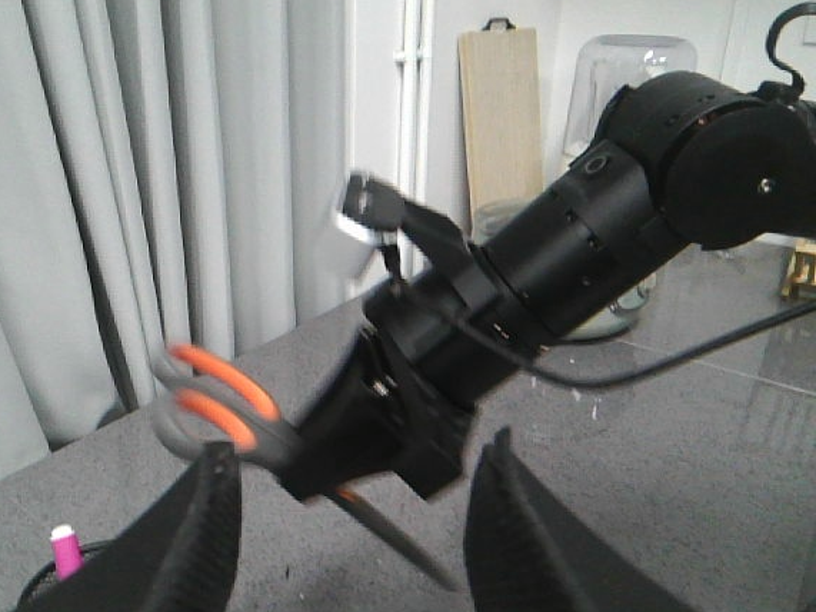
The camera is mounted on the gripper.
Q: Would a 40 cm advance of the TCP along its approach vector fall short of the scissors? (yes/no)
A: No
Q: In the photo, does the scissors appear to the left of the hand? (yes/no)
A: Yes
